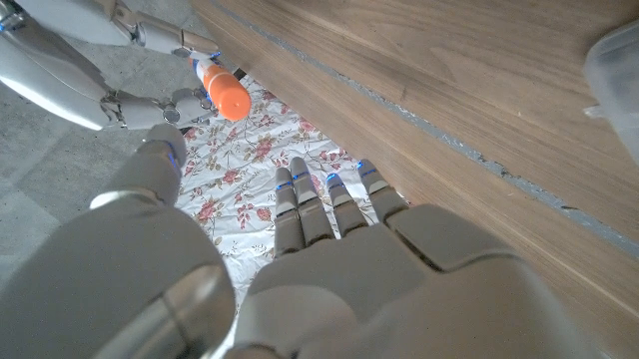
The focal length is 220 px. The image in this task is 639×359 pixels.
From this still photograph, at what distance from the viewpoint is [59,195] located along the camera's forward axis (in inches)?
30.09

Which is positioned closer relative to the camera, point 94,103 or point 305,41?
point 94,103

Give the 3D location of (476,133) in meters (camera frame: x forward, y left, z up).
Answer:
(0.235, -0.171, 0.050)

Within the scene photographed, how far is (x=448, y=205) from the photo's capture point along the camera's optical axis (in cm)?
38.9

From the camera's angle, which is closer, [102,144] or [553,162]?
[553,162]

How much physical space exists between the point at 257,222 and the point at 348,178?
265 millimetres

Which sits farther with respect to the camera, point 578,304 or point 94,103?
point 578,304

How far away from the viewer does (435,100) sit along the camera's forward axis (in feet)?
0.800

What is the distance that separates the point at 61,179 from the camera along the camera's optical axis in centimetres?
74.3

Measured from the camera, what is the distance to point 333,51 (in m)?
0.317

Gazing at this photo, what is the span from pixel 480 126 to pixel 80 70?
0.349m

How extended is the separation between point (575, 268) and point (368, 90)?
32.6 cm

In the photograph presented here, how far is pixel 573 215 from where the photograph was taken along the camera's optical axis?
220 millimetres

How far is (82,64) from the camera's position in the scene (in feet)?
0.569

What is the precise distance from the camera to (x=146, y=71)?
0.754 meters

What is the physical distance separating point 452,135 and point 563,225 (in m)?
0.140

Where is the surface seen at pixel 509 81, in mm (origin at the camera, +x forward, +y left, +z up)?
(176, -154, 75)

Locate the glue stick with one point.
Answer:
(224,90)
